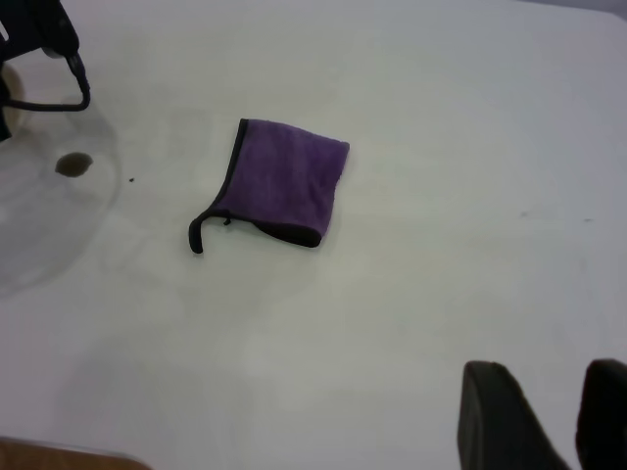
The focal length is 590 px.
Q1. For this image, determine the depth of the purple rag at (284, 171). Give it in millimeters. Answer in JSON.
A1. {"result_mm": 574}

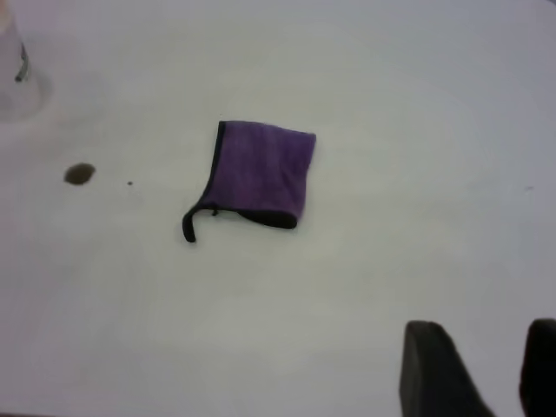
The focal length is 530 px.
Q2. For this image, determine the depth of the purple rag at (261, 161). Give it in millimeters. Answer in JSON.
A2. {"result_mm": 581}

